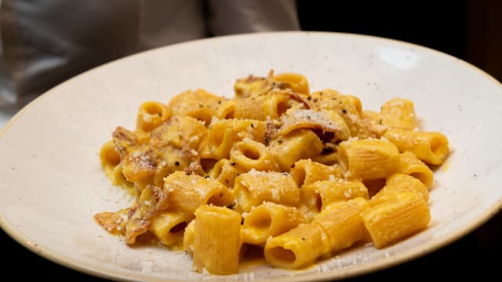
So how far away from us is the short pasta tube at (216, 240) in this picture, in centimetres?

Approx. 39.7 cm.

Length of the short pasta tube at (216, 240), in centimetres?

Approx. 2.8 cm.

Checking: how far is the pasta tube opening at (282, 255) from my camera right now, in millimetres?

Approx. 404 mm.

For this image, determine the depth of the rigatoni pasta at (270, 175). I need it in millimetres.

Approx. 431 mm.

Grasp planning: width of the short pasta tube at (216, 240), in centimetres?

Approx. 1.9 cm.

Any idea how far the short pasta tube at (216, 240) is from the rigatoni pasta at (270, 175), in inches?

Approx. 1.9 in.

